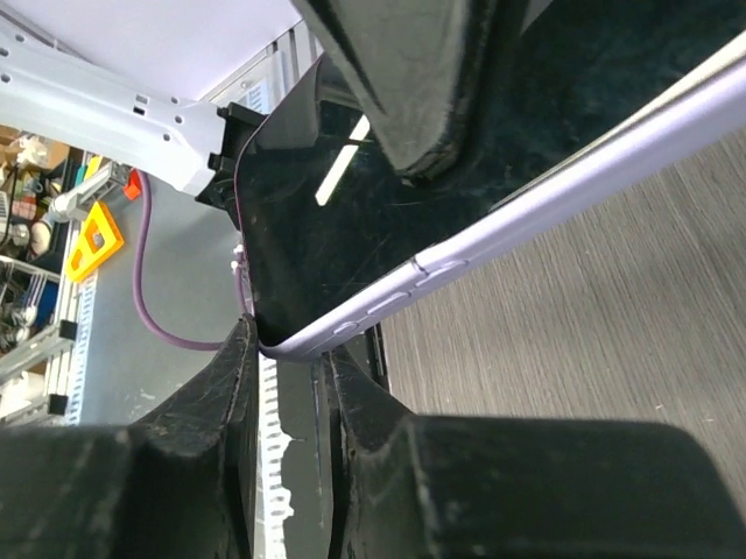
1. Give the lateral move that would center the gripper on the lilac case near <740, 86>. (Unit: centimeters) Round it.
right 6
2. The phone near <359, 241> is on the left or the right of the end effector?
right
